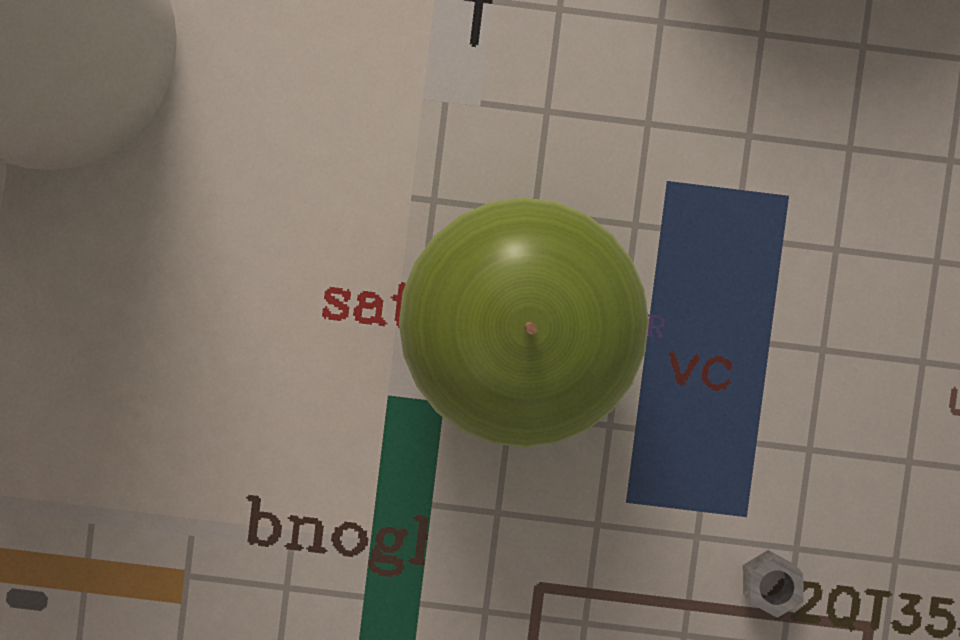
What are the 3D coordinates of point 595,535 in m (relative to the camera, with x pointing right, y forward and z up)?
(0.036, 0.286, -0.067)

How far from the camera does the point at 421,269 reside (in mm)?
237

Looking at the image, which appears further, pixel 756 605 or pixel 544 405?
pixel 756 605

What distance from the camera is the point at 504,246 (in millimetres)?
225

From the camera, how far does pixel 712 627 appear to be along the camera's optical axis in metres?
0.29

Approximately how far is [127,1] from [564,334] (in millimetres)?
145

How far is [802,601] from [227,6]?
253 mm

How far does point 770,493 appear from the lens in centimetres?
28.5

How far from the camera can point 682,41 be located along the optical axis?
0.28 m

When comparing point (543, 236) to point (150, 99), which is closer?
point (543, 236)

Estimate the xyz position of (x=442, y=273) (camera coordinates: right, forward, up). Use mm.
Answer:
(-9, 230, 12)

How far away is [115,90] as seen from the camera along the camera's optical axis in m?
0.25

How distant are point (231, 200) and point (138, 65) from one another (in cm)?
4.7

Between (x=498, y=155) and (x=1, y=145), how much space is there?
0.14m

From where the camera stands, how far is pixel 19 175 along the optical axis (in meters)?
0.28

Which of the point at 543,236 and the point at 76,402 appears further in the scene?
the point at 76,402

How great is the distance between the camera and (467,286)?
0.22 metres
